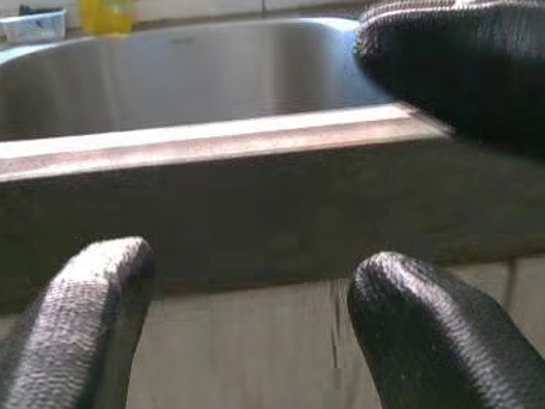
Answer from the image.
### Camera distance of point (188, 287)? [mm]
316

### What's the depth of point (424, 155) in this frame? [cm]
29.8

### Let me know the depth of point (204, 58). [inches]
28.9

